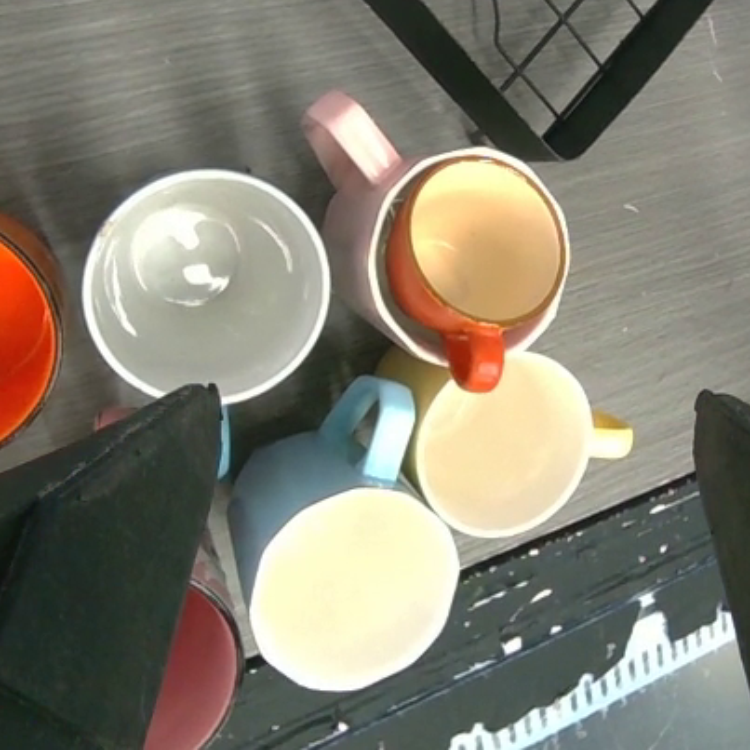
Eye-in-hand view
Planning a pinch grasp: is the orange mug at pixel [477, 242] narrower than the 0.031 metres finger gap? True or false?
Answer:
false
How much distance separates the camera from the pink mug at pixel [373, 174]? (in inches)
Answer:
Approximately 11.6 inches.
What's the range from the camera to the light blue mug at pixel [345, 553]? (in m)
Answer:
Its depth is about 0.303 metres.
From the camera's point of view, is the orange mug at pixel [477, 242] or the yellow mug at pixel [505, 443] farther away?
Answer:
Probably the yellow mug.
